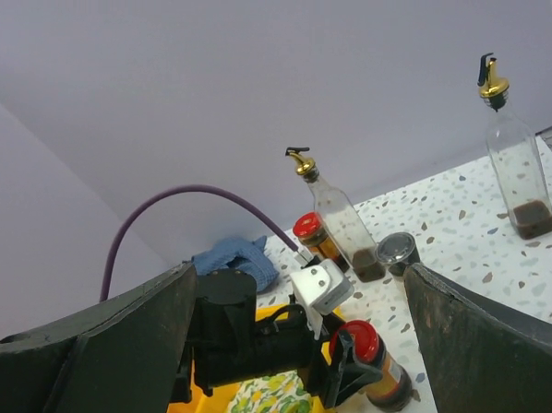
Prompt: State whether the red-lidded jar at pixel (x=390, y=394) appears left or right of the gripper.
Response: right

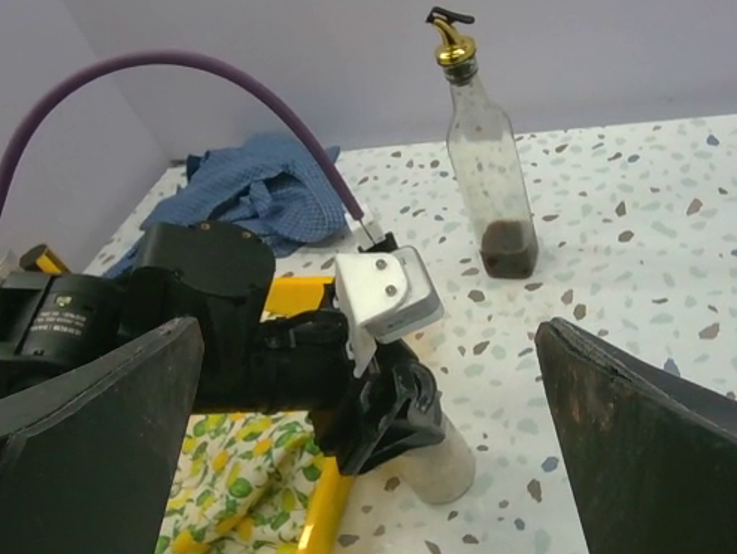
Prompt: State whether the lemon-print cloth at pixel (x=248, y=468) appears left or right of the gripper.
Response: left

